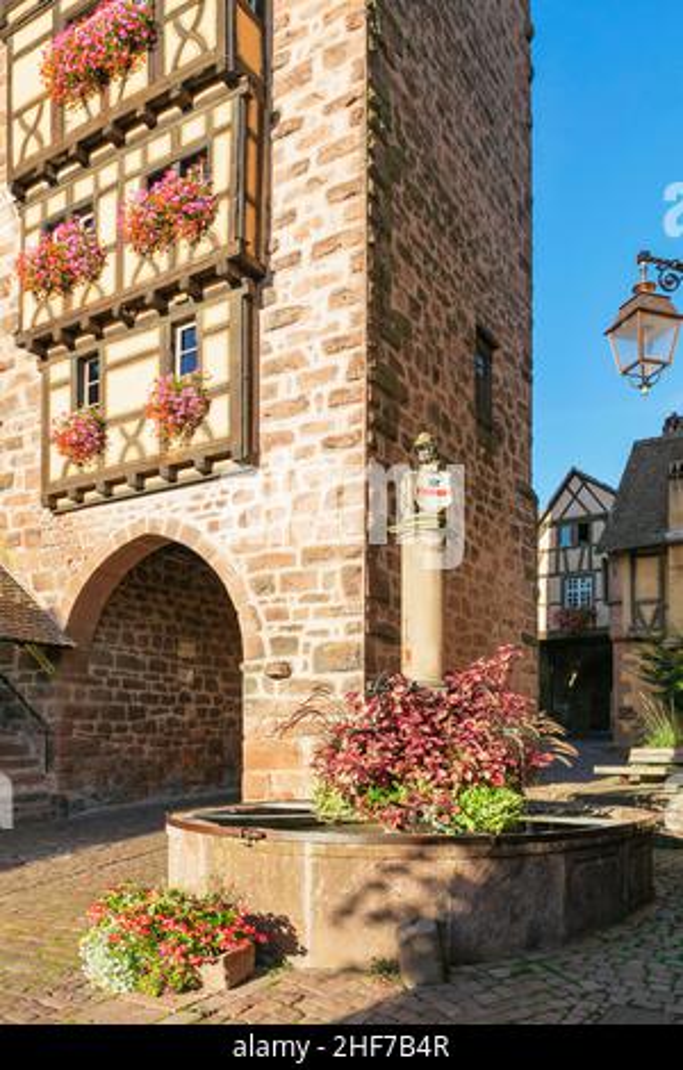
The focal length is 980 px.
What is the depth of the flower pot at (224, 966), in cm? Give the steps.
Edges: (201, 987), (255, 954)
True span ≈ 32.3 cm
Apparent span = √((255 - 201)² + (987 - 954)²) = 63 px
Depth = focal length · true span / apparent span = 980 · 32.3 / 63 = 502.4 cm
